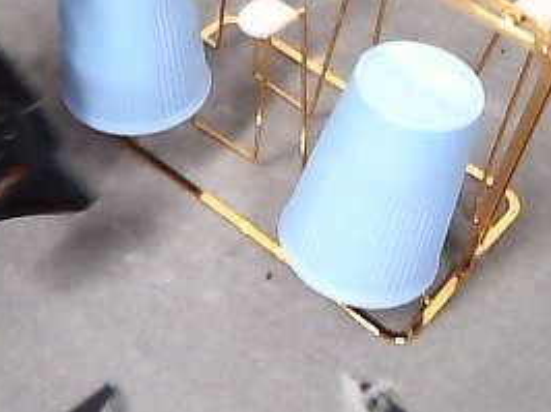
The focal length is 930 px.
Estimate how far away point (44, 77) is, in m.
0.57
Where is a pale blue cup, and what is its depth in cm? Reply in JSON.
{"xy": [137, 75], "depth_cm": 46.8}
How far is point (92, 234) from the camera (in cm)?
50.8
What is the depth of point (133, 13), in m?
0.44
